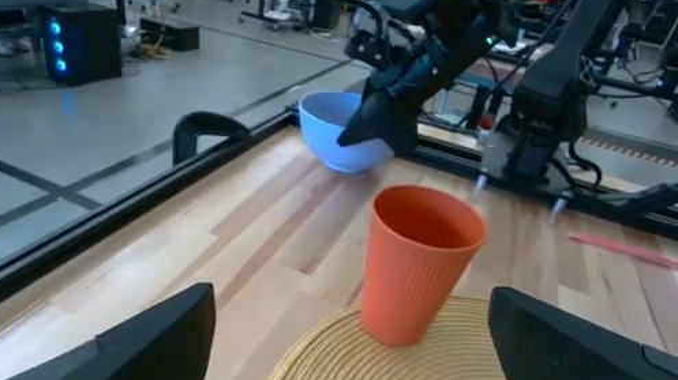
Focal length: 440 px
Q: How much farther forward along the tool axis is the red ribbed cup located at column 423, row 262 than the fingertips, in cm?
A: 17.5cm.
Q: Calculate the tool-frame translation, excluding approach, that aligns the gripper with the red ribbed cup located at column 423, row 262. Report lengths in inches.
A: Right 2.3in and down 2.5in.
